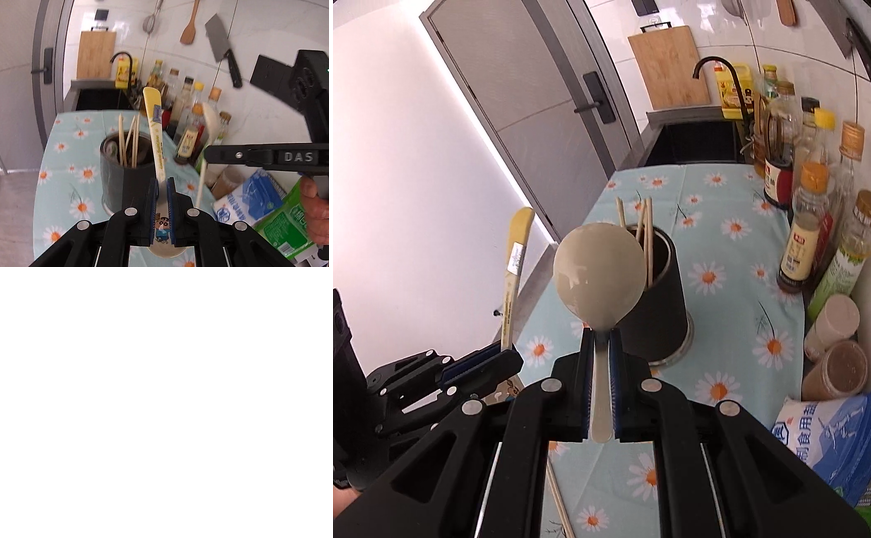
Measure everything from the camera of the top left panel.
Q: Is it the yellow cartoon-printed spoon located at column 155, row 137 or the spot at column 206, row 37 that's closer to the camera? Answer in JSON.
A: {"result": "yellow cartoon-printed spoon located at column 155, row 137"}
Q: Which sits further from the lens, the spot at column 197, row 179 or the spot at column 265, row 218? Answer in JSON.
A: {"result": "spot at column 197, row 179"}
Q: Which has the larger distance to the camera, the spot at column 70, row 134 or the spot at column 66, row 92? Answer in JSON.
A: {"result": "spot at column 66, row 92"}
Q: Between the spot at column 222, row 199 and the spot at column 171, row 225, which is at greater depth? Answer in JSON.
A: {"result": "spot at column 222, row 199"}
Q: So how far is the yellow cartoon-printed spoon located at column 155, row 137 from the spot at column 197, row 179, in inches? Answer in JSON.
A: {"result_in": 14.1}
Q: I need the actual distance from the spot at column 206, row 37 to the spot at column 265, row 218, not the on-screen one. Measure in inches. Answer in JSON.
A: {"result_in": 23.8}
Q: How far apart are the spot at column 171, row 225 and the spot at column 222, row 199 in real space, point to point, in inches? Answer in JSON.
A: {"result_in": 12.8}
